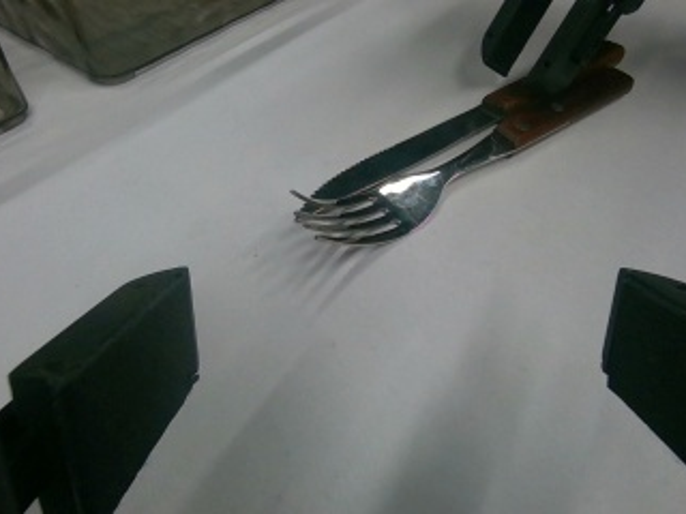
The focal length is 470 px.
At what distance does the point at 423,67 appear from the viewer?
0.778ft

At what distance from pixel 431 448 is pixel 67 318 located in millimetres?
109

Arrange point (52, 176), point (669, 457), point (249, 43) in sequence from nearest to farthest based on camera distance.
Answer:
1. point (669, 457)
2. point (52, 176)
3. point (249, 43)

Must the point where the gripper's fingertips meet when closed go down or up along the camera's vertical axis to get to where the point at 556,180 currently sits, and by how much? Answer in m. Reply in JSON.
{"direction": "up", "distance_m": 0.040}

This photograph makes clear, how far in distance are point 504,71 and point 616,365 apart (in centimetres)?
17.9

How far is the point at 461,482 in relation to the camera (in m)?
0.119

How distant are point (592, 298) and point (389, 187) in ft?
0.273

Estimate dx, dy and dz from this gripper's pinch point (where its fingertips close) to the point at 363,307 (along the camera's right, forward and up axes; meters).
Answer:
(-0.007, 0.035, -0.008)

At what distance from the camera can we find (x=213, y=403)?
125 millimetres

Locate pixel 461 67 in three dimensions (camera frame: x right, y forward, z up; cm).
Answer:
(6.2, 24.1, 9.9)

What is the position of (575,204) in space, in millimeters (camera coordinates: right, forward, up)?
(95, 187, 21)

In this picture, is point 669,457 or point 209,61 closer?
point 669,457

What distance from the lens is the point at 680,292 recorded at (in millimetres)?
72

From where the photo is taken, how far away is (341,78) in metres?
0.223

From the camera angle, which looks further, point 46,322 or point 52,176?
point 52,176

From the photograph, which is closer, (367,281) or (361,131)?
(367,281)

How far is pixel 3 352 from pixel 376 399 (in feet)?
0.334

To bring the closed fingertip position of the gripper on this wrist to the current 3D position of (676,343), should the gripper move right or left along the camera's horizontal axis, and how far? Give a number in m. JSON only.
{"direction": "right", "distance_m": 0.037}

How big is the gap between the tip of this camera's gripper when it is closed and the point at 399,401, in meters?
0.037

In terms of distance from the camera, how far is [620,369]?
0.079 m

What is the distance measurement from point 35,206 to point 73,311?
46 mm

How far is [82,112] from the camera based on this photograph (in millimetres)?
188

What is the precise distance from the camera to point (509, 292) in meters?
0.157

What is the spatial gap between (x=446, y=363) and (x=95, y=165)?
0.464ft

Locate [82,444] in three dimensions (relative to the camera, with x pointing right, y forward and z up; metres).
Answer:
(-0.035, 0.063, -0.025)

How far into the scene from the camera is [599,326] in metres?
0.152

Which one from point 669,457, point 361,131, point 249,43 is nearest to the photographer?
point 669,457
